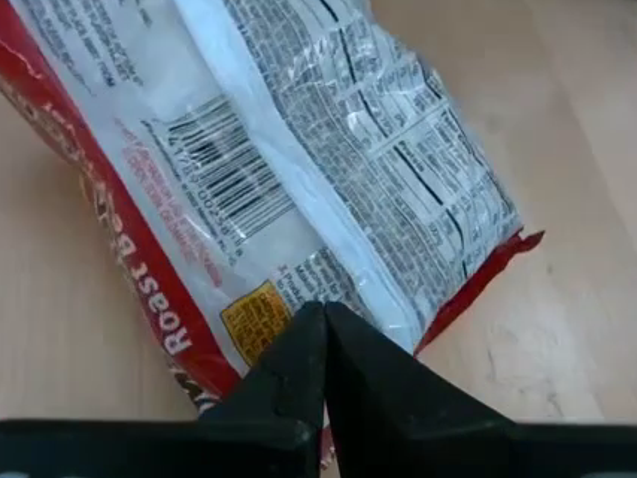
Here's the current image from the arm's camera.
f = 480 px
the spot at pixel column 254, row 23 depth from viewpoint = 11 centimetres
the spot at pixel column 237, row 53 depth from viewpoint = 11 centimetres
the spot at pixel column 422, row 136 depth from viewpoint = 13 centimetres
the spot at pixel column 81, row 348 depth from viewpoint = 11 centimetres
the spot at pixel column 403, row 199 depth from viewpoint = 12 centimetres
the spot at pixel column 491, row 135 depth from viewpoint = 19 centimetres
